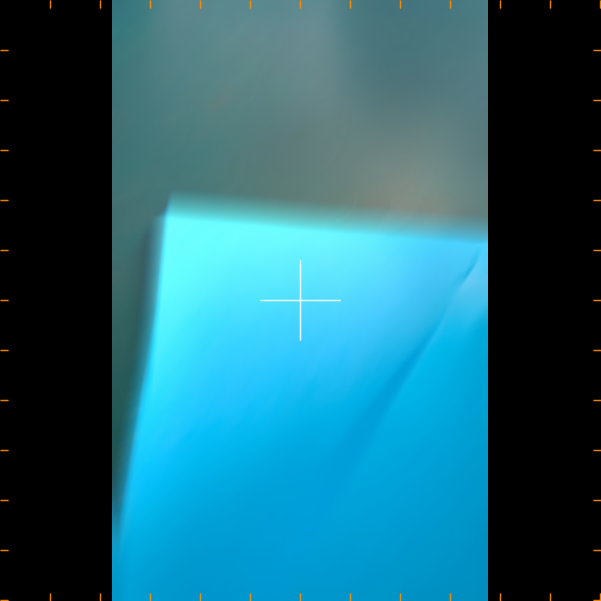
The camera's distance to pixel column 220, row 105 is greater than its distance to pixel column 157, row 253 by four centimetres.
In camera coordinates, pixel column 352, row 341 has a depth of six centimetres.
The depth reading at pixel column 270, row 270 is seven centimetres.
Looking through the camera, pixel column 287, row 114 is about twelve centimetres away.
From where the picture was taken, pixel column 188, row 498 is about five centimetres away.
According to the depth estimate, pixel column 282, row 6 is twenty centimetres from the camera.
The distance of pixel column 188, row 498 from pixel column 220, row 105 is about eleven centimetres.
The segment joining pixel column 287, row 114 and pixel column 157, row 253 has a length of seven centimetres.
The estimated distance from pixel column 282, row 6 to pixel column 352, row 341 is twenty-two centimetres.
